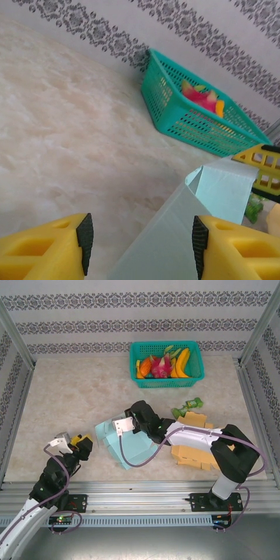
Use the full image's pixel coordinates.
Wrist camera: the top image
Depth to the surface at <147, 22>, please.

57.1 centimetres

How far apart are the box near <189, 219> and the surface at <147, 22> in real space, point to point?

55.1 centimetres

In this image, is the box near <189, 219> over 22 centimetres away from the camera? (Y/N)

N

